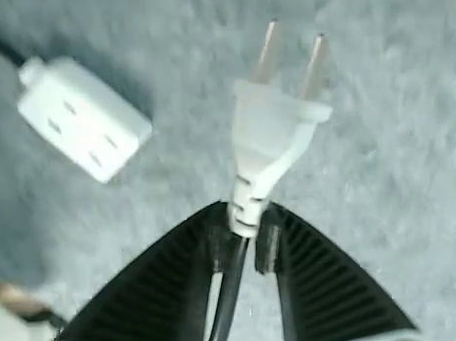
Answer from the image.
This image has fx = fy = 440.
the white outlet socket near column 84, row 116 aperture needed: 3.8 cm
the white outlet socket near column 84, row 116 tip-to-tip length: 6.1 cm
